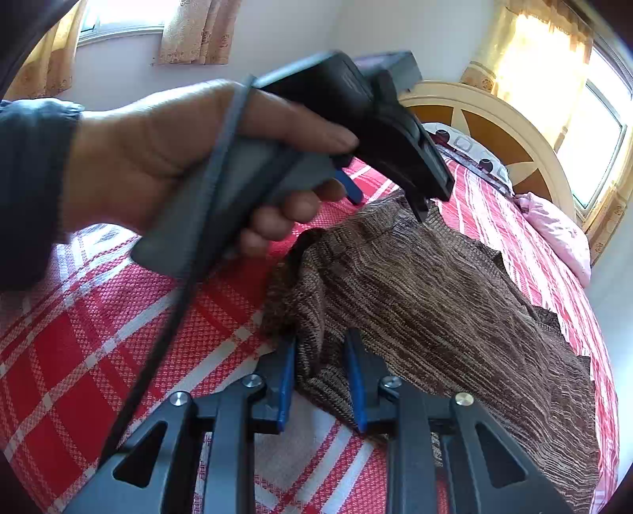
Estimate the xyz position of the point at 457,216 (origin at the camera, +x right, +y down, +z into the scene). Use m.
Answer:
(0.211, -0.084, 0.323)

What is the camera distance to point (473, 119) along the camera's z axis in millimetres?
1052

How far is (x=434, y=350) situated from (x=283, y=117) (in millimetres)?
143

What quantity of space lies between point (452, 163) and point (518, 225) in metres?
0.429

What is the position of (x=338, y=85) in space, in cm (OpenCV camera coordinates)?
(0.7, -7.2, 7.4)

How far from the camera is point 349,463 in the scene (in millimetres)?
79

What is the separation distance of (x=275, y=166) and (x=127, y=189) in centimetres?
6.7

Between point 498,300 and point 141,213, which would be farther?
point 498,300

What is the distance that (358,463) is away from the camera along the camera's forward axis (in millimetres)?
80

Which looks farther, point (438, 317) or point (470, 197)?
point (470, 197)

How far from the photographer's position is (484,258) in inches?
9.10

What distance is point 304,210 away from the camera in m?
0.116

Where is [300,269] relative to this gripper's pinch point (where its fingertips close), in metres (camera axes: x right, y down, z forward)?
(-0.012, -0.037, 0.007)

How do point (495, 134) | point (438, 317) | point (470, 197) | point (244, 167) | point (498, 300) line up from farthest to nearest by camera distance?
point (495, 134) > point (470, 197) > point (498, 300) > point (438, 317) > point (244, 167)

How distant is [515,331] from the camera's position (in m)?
0.158

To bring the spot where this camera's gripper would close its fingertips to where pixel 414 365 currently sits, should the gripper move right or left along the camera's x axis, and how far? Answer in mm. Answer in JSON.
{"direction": "right", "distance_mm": 51}

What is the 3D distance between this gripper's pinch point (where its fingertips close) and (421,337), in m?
0.059

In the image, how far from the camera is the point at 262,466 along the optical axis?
6.9 centimetres

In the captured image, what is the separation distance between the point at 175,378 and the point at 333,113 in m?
0.133

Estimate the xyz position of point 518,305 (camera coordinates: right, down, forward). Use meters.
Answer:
(0.232, 0.039, 0.210)

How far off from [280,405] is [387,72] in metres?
0.157

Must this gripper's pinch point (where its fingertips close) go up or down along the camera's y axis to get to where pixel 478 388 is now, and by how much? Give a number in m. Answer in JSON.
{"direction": "down", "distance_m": 0.036}

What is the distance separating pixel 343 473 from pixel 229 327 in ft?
0.288

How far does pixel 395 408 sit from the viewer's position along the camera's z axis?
63mm

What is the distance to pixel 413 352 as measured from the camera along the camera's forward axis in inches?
4.93

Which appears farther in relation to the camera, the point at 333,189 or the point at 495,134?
the point at 495,134

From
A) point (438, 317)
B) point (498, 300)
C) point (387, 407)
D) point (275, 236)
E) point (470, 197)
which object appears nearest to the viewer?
point (387, 407)
